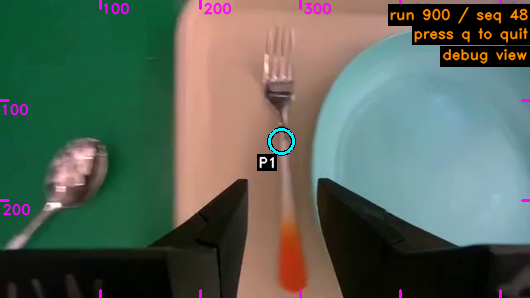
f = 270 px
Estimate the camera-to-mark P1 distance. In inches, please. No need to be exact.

8 in.

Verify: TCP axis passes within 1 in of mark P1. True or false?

True.

